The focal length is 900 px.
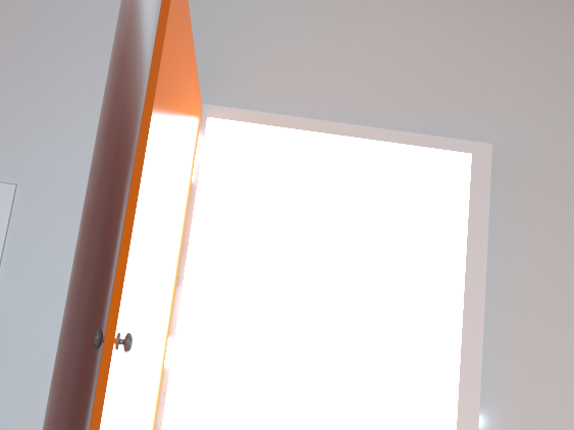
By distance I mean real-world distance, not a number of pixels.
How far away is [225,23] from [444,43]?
73 centimetres

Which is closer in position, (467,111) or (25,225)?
(25,225)

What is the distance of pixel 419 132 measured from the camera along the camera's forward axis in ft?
9.77

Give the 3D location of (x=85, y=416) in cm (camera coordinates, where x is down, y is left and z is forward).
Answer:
(54, 54, 238)

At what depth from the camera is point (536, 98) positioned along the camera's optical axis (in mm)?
3062

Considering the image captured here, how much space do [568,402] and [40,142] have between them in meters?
1.78

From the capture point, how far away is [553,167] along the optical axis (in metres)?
2.99

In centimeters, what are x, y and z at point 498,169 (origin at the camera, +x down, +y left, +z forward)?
(-14, -67, 297)

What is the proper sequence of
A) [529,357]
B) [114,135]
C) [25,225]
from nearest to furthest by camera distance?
[25,225], [114,135], [529,357]

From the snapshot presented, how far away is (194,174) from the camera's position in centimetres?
281

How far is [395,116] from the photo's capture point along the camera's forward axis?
298 centimetres

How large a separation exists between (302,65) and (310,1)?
0.24 metres

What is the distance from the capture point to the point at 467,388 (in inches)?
107

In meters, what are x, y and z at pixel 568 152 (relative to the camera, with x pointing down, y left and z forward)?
(-0.20, -0.90, 3.02)

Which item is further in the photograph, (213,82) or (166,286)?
(213,82)

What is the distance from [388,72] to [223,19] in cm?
57

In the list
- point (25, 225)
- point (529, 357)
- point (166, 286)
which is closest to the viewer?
point (25, 225)

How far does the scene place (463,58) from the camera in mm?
3075

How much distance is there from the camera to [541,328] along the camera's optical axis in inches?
111

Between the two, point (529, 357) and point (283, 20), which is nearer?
point (529, 357)

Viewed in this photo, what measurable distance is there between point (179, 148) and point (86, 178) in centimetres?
59

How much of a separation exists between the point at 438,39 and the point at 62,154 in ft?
5.37

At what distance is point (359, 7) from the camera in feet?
10.1
